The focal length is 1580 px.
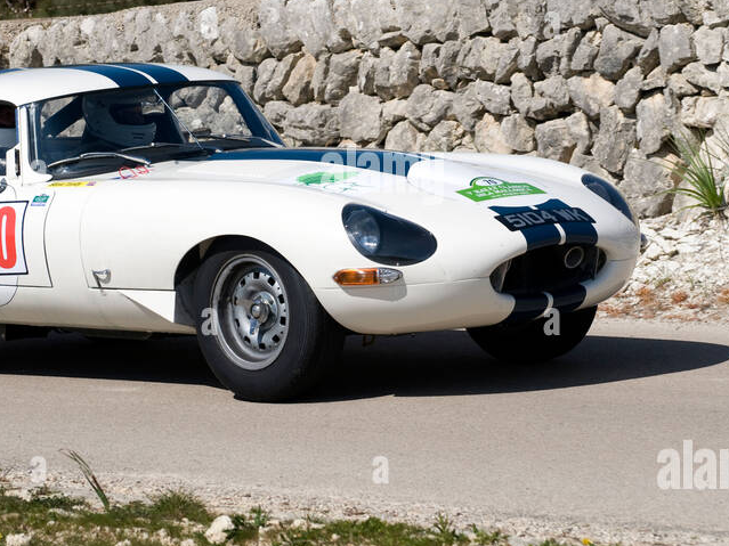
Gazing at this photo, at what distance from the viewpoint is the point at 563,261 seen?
307 inches

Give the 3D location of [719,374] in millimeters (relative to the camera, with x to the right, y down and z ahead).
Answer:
(1810, 517, 8037)

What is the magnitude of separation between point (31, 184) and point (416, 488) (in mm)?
3165

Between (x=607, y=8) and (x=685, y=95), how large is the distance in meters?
0.90

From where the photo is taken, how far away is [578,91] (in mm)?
12134

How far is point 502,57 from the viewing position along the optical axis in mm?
12382

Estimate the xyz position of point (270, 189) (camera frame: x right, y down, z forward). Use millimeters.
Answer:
(-444, -396, 7478)

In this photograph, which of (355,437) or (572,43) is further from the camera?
(572,43)

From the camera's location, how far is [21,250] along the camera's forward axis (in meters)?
8.15

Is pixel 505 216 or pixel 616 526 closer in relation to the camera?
pixel 616 526

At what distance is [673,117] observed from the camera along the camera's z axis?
11.8 m

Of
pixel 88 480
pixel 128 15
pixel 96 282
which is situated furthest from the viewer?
pixel 128 15

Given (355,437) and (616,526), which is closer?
(616,526)

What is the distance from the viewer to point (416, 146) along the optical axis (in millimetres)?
12823

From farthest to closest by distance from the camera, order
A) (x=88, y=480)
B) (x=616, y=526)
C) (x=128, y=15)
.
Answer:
(x=128, y=15)
(x=88, y=480)
(x=616, y=526)

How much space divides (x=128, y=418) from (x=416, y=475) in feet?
6.32

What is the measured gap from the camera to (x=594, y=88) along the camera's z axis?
12.1 meters

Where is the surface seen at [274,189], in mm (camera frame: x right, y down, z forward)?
(-427, -396, 7477)

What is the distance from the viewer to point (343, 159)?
8.25 metres

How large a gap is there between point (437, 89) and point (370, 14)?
86cm

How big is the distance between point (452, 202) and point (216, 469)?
186cm

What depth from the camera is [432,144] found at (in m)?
12.8

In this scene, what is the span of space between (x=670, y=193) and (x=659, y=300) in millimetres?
1325
